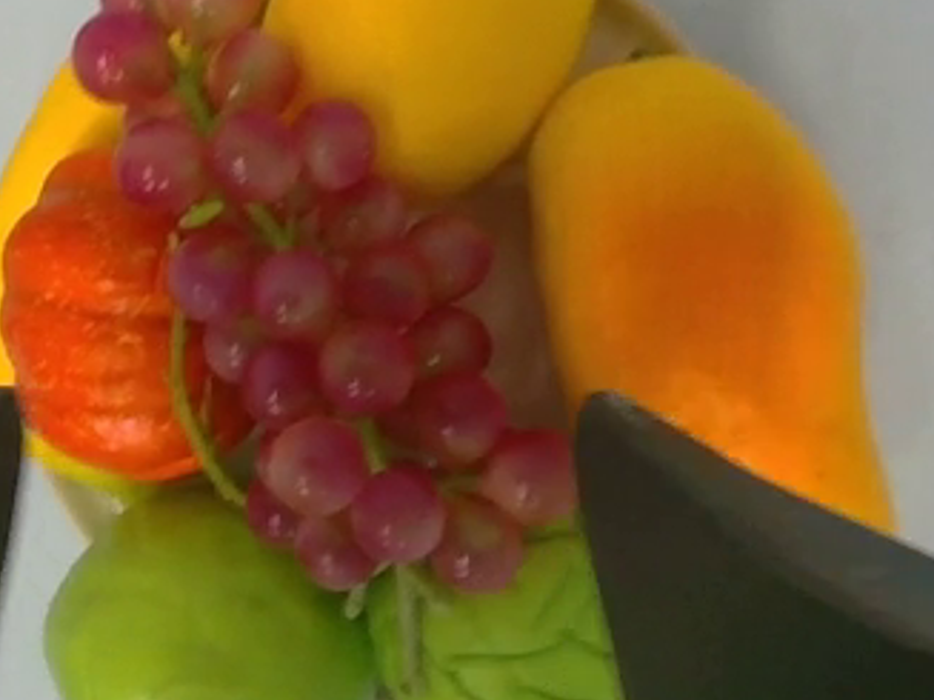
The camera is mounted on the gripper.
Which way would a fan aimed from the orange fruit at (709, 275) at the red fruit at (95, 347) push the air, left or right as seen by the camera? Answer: left
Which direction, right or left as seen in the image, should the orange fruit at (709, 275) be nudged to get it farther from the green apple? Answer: right
